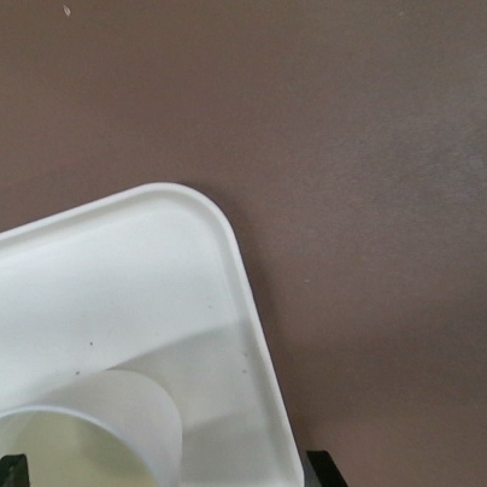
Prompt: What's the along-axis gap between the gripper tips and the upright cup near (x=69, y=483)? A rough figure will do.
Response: roughly 4 cm

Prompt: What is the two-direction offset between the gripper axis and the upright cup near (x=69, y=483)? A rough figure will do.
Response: left by 5 cm / down by 3 cm

